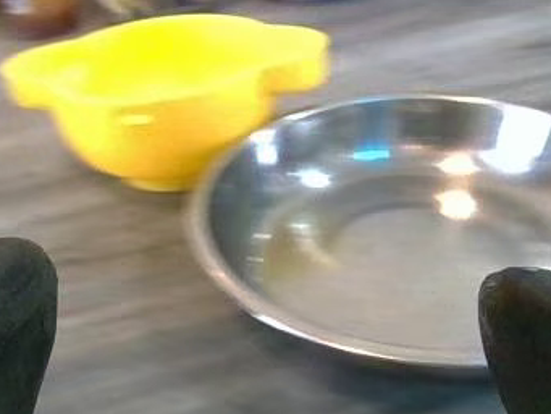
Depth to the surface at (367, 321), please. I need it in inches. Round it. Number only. 9
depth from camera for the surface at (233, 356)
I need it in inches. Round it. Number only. 8
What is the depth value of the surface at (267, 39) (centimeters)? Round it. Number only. 30
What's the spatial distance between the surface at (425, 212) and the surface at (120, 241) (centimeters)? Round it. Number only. 12
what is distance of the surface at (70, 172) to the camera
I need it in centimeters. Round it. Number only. 32
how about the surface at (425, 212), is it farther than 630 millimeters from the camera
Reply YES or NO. NO
